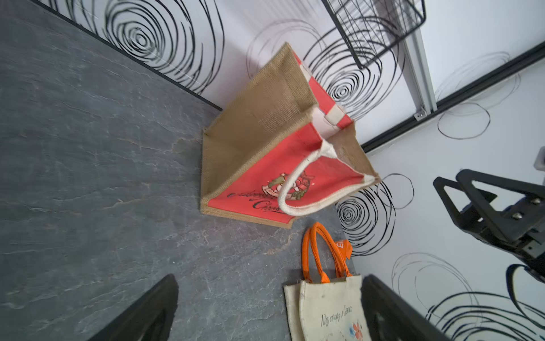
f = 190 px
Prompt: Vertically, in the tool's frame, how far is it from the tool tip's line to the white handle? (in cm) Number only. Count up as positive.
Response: +0.3

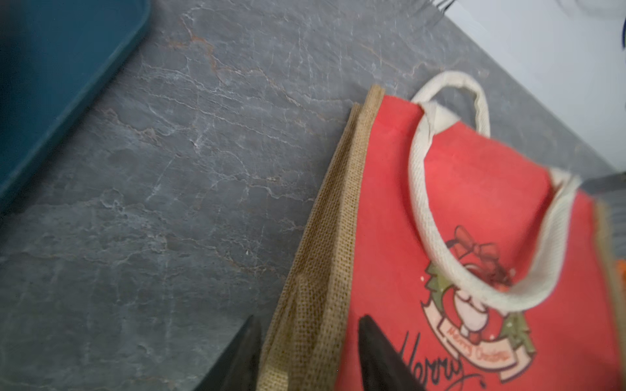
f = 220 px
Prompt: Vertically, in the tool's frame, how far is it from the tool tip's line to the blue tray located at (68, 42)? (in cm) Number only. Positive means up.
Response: +10.7

